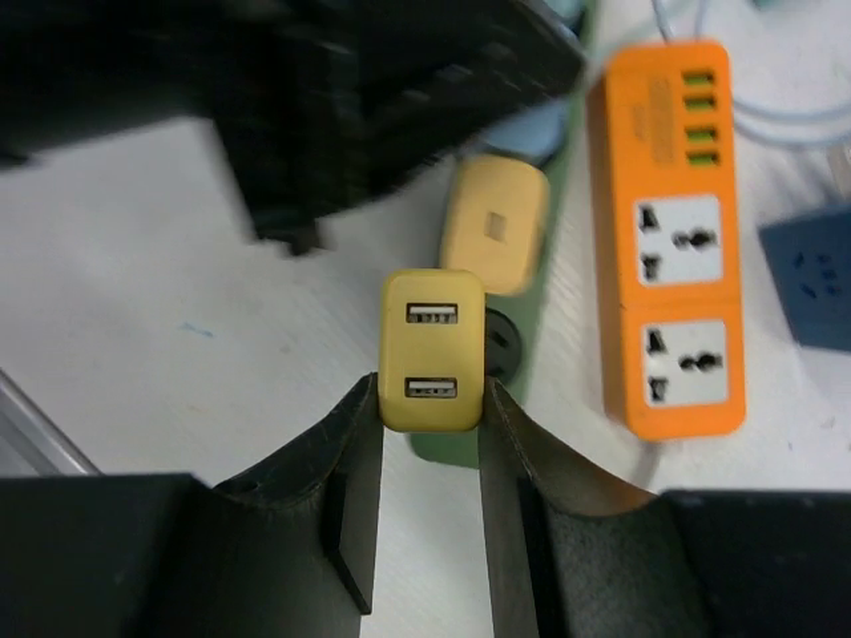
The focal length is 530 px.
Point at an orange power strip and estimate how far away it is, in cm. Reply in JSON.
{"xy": [660, 105], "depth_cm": 20.4}
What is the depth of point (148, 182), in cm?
24.0
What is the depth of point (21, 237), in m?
0.242
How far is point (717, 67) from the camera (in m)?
0.203
